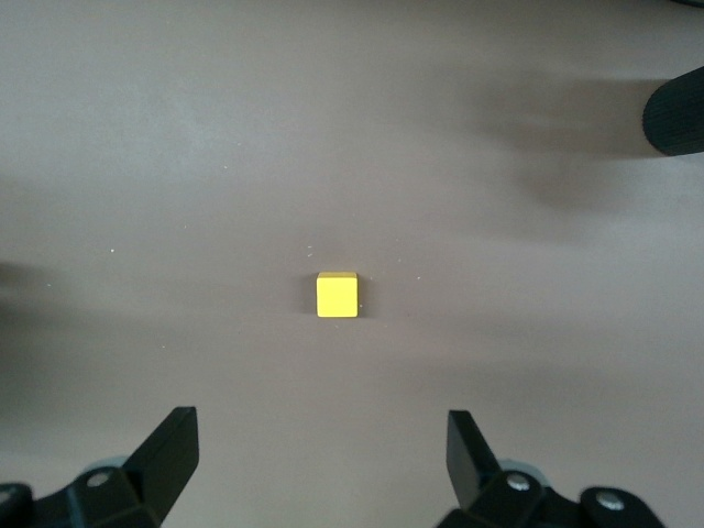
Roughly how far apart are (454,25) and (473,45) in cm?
3.4

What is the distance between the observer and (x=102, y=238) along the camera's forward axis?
0.568 meters

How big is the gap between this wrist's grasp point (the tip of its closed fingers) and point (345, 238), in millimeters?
413

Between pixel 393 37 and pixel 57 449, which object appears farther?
pixel 57 449

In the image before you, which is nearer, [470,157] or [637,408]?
[470,157]

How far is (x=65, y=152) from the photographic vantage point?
551 millimetres

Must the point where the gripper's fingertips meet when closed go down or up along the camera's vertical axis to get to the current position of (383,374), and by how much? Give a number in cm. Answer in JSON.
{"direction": "down", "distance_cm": 9.2}

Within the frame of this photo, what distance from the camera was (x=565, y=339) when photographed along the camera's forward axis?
583 mm

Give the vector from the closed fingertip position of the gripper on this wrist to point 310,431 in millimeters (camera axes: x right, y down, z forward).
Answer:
(-52, 177, 443)

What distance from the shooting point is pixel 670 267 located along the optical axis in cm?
56.8

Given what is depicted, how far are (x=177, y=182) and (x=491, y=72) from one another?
42.6 cm

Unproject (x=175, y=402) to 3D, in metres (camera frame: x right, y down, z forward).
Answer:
(-0.255, 0.194, 0.602)

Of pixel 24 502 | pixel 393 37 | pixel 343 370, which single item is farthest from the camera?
pixel 343 370

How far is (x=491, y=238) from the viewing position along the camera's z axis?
0.564 m

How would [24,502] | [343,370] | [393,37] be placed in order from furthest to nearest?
[343,370], [393,37], [24,502]

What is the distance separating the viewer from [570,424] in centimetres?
60.1

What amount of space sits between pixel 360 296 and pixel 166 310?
0.874 ft

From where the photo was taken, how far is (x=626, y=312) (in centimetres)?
57.7

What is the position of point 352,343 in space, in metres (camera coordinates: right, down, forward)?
(-0.003, 0.107, 0.587)

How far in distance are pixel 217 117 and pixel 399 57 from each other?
0.244 meters

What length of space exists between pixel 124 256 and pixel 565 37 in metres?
0.637

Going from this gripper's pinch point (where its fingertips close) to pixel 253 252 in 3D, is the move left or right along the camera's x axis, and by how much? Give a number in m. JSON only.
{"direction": "left", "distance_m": 0.124}

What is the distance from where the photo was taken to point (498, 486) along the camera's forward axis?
0.339 ft

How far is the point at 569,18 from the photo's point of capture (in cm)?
52.3

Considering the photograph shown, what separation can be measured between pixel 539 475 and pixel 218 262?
1.801 feet

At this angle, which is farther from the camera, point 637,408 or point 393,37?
point 637,408

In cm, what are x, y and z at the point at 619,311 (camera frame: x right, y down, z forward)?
(36.2, 6.3, 57.7)
